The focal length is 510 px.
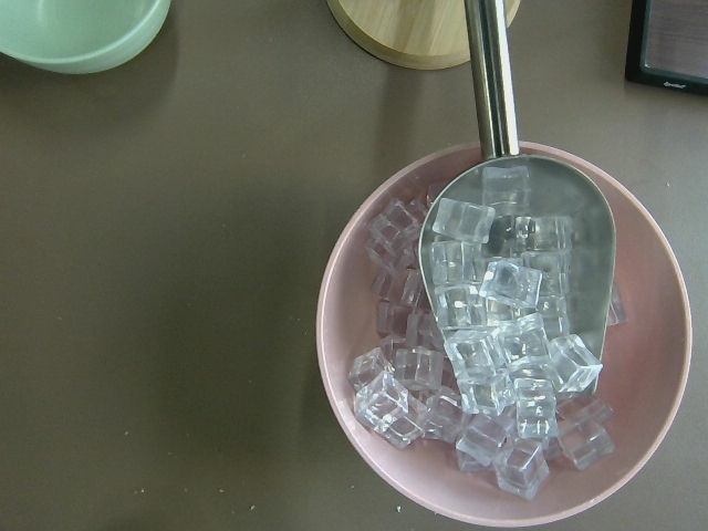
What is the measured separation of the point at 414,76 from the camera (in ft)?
1.23

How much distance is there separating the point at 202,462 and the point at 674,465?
1.091ft

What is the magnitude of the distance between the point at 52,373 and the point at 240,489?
148mm

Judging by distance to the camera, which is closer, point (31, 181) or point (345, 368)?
point (345, 368)

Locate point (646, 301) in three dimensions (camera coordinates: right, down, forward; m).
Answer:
(0.169, 0.022, 0.297)

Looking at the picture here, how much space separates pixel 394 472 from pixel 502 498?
0.07m

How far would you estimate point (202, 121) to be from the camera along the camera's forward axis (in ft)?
1.19

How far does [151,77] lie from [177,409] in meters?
0.23

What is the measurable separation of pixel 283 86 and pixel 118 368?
0.23 meters

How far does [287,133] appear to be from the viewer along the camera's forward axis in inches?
14.39

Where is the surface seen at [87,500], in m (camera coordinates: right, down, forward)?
(-0.176, 0.156, 0.336)

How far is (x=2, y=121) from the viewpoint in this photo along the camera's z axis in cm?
35.2

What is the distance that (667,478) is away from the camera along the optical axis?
365mm

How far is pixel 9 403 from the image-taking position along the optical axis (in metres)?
0.34

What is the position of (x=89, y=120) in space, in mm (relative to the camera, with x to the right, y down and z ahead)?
(-186, -100, 356)

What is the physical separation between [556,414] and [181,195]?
0.916 ft

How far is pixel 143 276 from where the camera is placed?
35.0cm

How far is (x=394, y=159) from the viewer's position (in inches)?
14.54

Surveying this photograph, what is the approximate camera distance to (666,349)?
284 mm

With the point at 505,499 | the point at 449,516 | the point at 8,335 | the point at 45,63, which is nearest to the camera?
the point at 449,516

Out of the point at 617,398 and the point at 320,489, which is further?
the point at 320,489

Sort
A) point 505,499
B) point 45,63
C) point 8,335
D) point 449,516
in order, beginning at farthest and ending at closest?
point 8,335 → point 45,63 → point 505,499 → point 449,516
